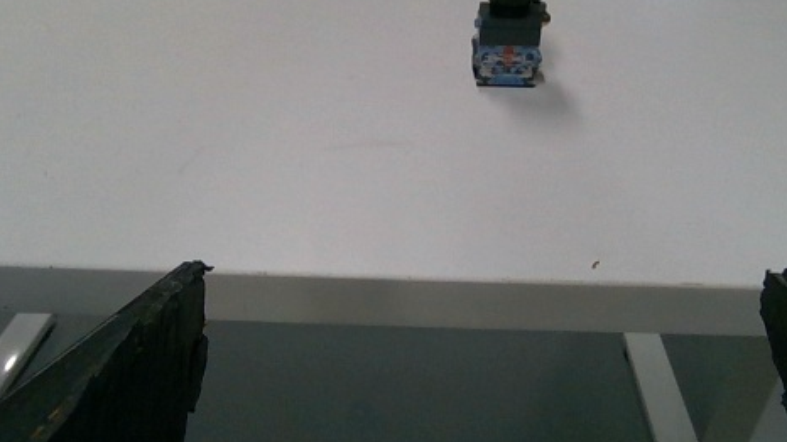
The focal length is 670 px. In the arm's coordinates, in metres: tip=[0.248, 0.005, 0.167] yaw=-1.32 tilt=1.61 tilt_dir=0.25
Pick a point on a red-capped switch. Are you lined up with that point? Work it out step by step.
Red-capped switch: at (512, 7)
Where the gripper would land if lowered straight down: below the picture
Error right in the picture ~ 0.038 m
Error up in the picture ~ 0.261 m
Picture right, in the arm's axes = (cos(yaw), sin(yaw)) = (cos(-1.32), sin(-1.32)) = (0.248, -0.969)
Picture up, in the arm's axes = (-sin(yaw), cos(yaw)) = (0.969, 0.248)
Move = error right * picture right + error up * picture up = 0.038 * (0.248, -0.969) + 0.261 * (0.969, 0.248) = (0.262, 0.028) m
Goal = tip + move = (0.248, 0.005) + (0.262, 0.028) = (0.510, 0.033) m
Distance to move = sqrt(0.262**2 + 0.028**2) = 0.263 m
Lined up (within 0.02 m)? 0.263 >= 0.02, so no
